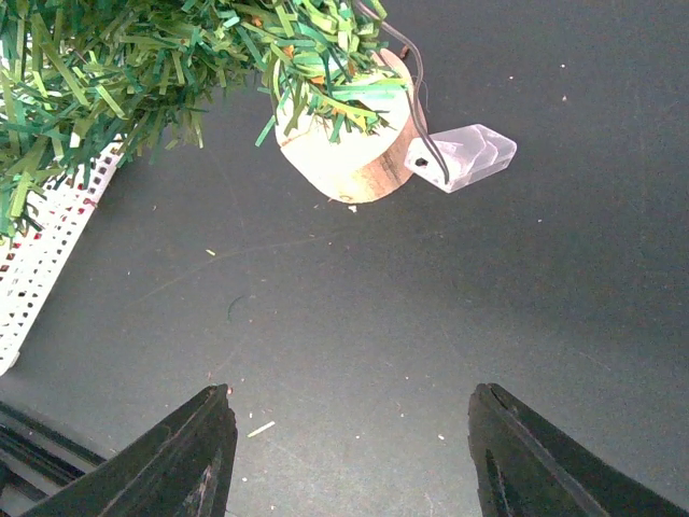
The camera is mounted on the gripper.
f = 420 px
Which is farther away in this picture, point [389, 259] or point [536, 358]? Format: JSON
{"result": "point [389, 259]"}
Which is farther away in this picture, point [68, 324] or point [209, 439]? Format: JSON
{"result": "point [68, 324]"}
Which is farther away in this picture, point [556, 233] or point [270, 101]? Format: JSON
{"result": "point [270, 101]"}
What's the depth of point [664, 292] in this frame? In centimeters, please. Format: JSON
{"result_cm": 22.5}
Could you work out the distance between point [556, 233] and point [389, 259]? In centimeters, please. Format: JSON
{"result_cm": 10.4}
